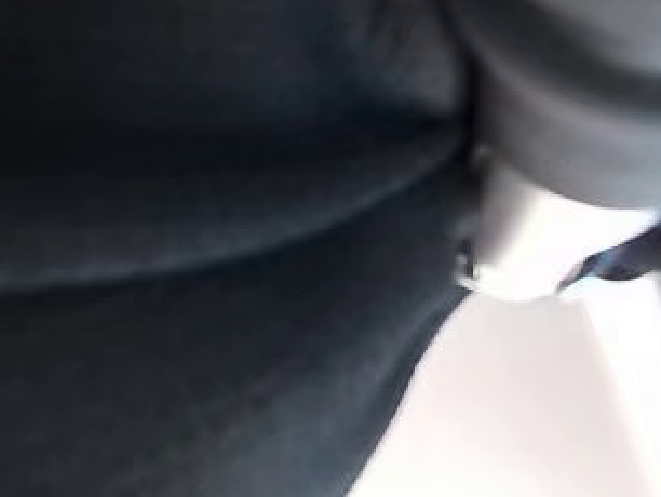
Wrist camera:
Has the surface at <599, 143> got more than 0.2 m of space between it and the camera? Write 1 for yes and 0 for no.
0
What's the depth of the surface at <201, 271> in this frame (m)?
0.07 m, roughly.
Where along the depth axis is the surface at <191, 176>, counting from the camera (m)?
Depth: 0.07 m.
